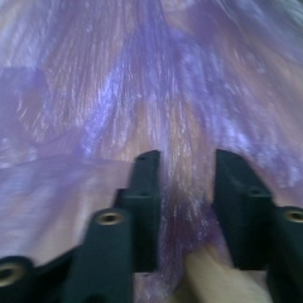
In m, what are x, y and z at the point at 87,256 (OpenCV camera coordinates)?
(-0.013, 0.022, 0.057)

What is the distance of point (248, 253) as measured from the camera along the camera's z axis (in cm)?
7.6

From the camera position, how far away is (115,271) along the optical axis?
5.3cm

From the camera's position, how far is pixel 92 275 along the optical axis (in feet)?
0.172

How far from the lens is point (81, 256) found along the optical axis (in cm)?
5.8

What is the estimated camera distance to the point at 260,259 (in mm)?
76

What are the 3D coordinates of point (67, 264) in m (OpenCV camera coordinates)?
(-0.019, 0.026, 0.065)

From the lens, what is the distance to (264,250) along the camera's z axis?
2.96 inches

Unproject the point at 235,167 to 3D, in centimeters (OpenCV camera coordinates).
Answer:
(2.8, 0.5, 9.0)

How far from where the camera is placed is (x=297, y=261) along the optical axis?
0.056m

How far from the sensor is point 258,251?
0.075m

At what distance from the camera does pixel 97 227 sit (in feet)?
0.220
